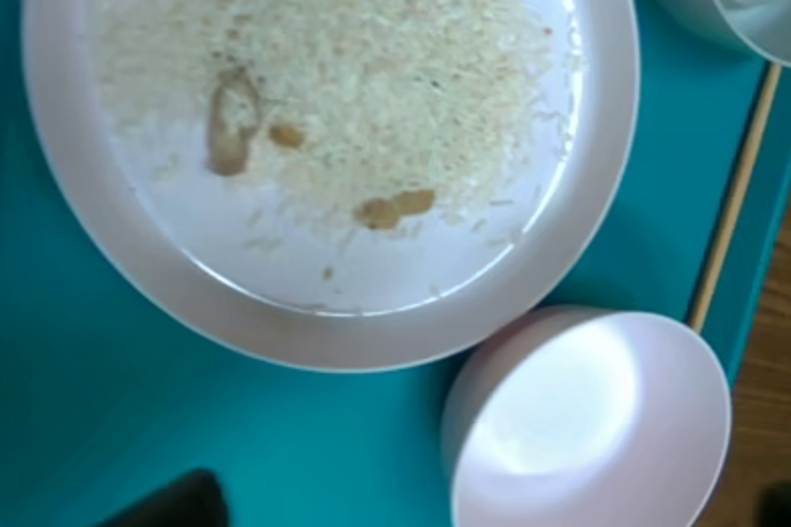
distance from fingertips to the large white plate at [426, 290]? -> 15.3 cm
Give me the range from the camera to the teal tray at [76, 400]. -> 21.0 cm
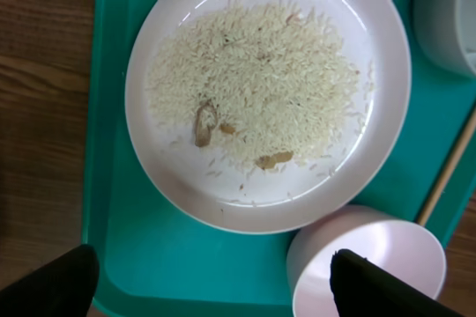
distance from fingertips to the teal tray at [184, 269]? -> 16.3 cm
Give me the range from the camera to the large white plate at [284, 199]. -> 22.6 cm
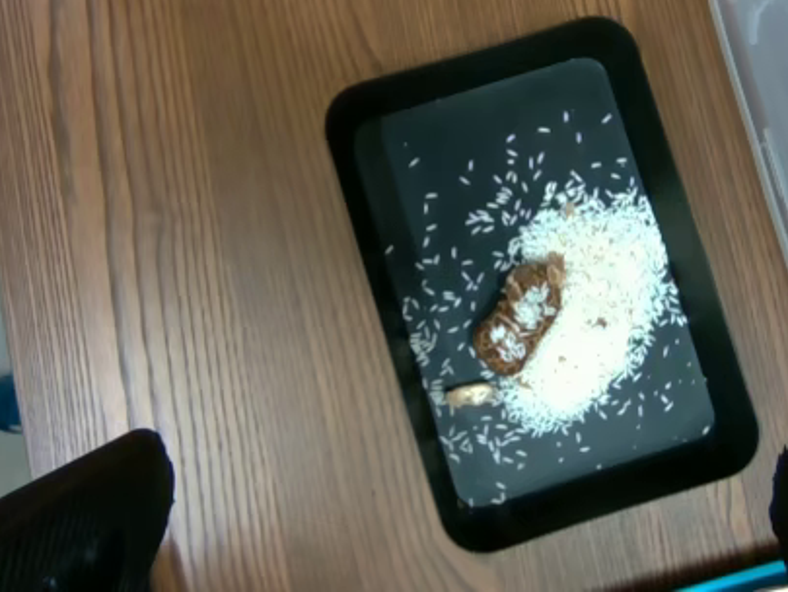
distance from fingertips to the black tray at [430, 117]? -> 32.3 cm
